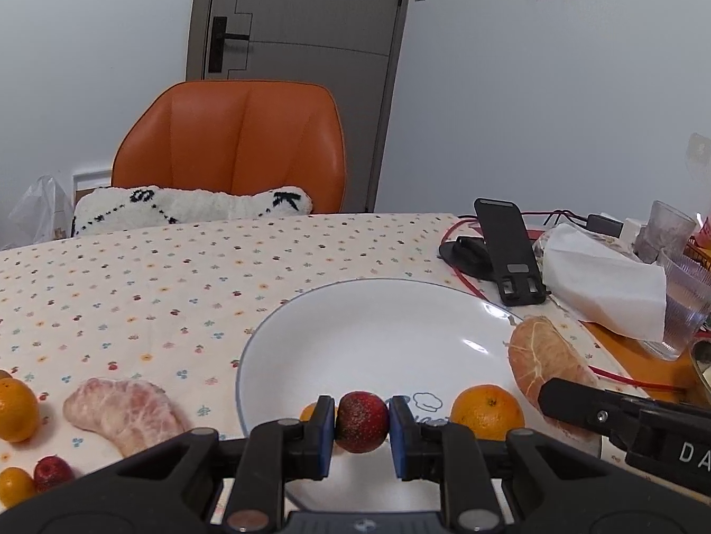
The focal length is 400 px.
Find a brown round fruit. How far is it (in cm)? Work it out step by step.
Pixel: (363, 413)
Opposite edges: (362, 391), (362, 452)
Span in the image = 452 - 391 = 61 px
Real span ≈ 2.4 cm
Distance = focal length × real span / span in the image = 400 × 2.4 / 61 = 15.7 cm
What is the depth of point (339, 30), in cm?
132.7
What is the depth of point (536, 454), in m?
0.083
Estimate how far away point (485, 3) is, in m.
0.952
